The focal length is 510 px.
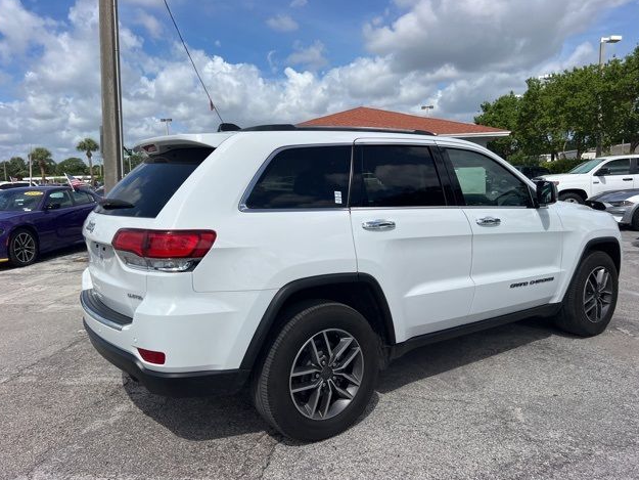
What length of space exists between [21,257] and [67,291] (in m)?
3.12

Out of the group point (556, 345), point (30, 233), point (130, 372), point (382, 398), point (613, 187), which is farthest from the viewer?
point (613, 187)

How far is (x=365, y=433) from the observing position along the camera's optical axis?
3.17 meters

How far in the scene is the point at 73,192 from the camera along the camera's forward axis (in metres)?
11.4

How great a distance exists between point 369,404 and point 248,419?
84cm

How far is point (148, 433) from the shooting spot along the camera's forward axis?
10.5 feet

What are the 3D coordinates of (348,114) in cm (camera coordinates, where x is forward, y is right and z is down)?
(2203, 124, -545)

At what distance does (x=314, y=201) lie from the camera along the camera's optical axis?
307 cm

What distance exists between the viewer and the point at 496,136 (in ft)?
67.7

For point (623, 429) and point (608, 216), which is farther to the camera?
point (608, 216)

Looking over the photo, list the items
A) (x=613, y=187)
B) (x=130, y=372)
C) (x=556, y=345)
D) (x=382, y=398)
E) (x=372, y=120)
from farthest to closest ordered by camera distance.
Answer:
(x=372, y=120) → (x=613, y=187) → (x=556, y=345) → (x=382, y=398) → (x=130, y=372)

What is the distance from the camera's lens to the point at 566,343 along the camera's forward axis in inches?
187

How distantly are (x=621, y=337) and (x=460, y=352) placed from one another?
170 cm

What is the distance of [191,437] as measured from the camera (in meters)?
3.15

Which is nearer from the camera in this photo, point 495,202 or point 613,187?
point 495,202

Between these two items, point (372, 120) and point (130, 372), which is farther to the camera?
point (372, 120)

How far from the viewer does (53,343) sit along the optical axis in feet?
16.5

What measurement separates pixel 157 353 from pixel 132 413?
3.64ft

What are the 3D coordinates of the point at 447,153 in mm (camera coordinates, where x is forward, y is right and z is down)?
(3829, 963, -655)

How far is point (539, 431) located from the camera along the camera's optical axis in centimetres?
317

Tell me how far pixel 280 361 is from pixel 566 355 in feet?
9.45

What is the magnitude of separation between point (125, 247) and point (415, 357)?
270cm

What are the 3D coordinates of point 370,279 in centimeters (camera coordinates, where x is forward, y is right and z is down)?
(314, 32, 25)
